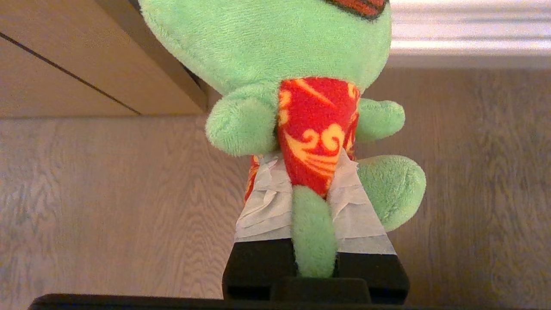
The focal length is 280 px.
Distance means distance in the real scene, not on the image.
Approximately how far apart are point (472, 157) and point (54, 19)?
0.757 m

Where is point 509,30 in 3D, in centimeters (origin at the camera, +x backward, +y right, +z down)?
(-57.6, 48.6, -26.8)

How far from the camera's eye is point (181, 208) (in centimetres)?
62.4

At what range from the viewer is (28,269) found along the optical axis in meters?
0.627

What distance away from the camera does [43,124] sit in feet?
2.198

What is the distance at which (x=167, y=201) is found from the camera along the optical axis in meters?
0.628

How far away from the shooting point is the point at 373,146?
23.62 inches

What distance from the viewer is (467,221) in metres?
0.592

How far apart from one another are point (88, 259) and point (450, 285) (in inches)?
31.05

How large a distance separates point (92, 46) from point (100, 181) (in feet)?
1.280

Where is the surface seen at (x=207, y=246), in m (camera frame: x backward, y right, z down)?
(-0.609, -0.150, 0.190)

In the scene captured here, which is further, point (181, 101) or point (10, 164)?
point (10, 164)

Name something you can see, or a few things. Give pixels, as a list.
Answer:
- green frog (267, 38)

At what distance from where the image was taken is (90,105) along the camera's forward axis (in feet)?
1.850

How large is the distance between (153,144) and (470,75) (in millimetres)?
753

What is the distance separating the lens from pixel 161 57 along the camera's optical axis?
41.3 cm
